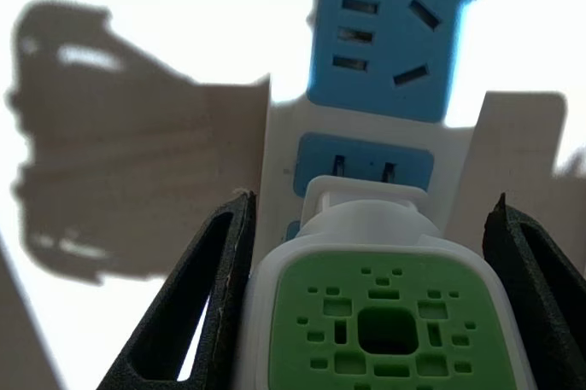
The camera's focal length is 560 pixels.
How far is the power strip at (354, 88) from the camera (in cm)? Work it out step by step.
Physical span ≈ 4.3 cm
Endpoints: (272, 79), (449, 100)
Span in pixels = √((449 - 272)² + (100 - 79)²) = 178 px
Depth = focal length · physical span / span in pixels = 560 · 4.3 / 178 = 13.5 cm
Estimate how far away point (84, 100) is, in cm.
16.2
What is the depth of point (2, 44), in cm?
15.4
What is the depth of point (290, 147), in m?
0.145
